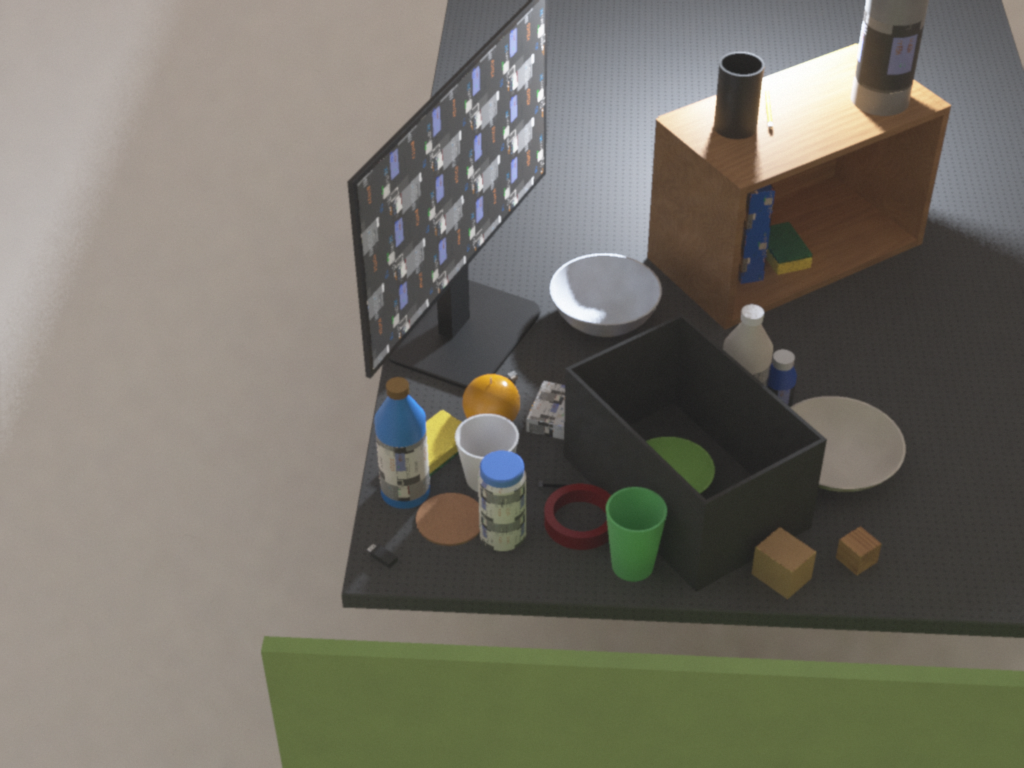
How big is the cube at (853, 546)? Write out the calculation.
Real span ≈ 5.5 cm
Opposite edges: (842, 537), (873, 563)
Span in the image = √((873 - 842)² + (563 - 537)²) = 40 px
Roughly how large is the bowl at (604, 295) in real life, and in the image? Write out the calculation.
Real span ≈ 16.8 cm
Opposite edges: (551, 295), (660, 295)
Span in the image = 660 - 551 = 109 px
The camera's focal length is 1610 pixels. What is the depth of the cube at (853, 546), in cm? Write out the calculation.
Depth = focal length · real span / span in the image = 1610 · 5.5 / 40 = 221.4 cm
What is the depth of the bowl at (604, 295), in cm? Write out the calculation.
Depth = focal length · real span / span in the image = 1610 · 16.8 / 109 = 248.1 cm
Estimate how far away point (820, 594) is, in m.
2.099
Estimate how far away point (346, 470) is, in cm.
321.3
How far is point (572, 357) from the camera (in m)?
2.437
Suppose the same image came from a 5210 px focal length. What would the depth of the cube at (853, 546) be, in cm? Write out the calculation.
Depth = focal length · real span / span in the image = 5210 · 5.5 / 40 = 716.4 cm
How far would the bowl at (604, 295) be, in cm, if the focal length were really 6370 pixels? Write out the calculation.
Depth = focal length · real span / span in the image = 6370 · 16.8 / 109 = 981.8 cm
